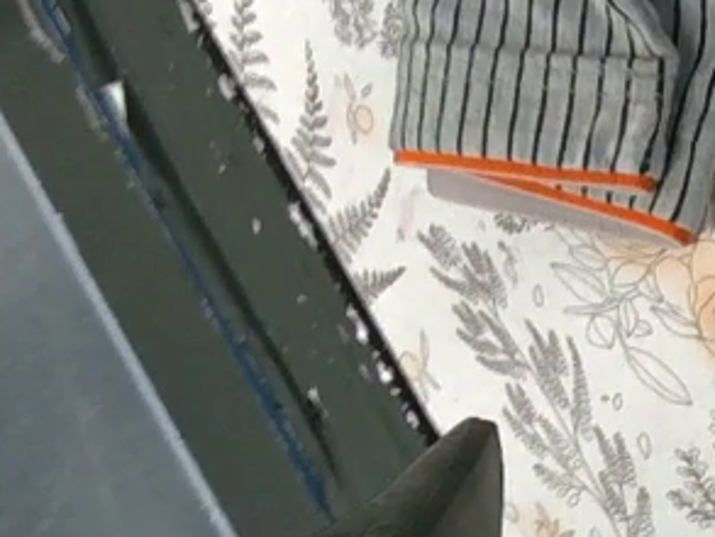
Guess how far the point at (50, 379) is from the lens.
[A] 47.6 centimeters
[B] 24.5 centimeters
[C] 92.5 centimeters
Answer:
A
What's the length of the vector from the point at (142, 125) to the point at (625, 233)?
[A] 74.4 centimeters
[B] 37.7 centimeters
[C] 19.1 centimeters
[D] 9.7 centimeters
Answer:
C
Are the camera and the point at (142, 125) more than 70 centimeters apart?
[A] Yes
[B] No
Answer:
B
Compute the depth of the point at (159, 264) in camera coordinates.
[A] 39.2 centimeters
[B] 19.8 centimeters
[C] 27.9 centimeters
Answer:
A
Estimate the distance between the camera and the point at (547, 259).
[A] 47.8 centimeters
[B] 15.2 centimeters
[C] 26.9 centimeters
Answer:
C
